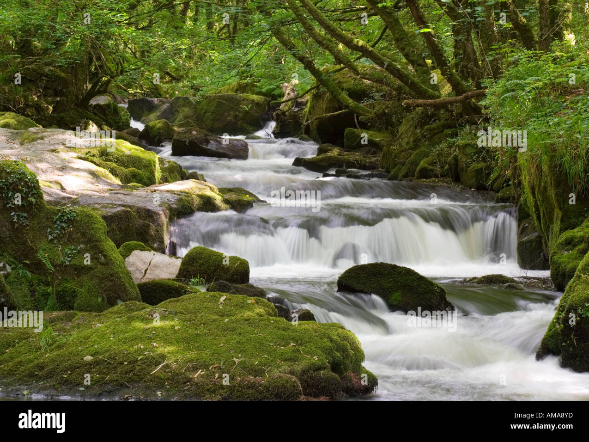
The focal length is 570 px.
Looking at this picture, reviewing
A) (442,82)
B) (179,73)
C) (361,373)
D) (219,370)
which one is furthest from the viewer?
(179,73)

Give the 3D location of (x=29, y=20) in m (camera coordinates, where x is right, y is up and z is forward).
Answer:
(-6.83, 5.16, 14.67)

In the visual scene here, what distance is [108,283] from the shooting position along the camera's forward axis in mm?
5773

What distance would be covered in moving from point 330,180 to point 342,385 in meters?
11.0

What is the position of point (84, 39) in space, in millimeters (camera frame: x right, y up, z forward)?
(-5800, 5015, 15738)

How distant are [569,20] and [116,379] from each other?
13259mm

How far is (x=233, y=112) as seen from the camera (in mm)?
23286

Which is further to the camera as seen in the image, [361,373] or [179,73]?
[179,73]

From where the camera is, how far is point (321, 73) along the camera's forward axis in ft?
48.3

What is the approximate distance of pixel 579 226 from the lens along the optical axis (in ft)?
27.0

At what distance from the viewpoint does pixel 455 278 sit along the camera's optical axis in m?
9.40

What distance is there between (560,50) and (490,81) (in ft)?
4.95

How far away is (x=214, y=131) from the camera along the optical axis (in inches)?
917

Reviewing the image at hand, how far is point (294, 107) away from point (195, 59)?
674 cm

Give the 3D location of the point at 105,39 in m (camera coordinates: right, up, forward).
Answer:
(-5.37, 5.12, 16.12)

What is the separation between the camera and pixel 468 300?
25.7ft

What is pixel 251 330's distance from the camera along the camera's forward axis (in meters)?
4.50

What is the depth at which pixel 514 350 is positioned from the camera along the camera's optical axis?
20.5ft

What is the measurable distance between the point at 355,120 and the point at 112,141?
7.26 m

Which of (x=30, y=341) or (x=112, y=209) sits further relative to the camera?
(x=112, y=209)

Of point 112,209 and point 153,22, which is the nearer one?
point 112,209

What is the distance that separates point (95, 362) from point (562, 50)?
422 inches

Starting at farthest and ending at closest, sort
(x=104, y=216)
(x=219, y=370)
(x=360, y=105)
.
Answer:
1. (x=360, y=105)
2. (x=104, y=216)
3. (x=219, y=370)
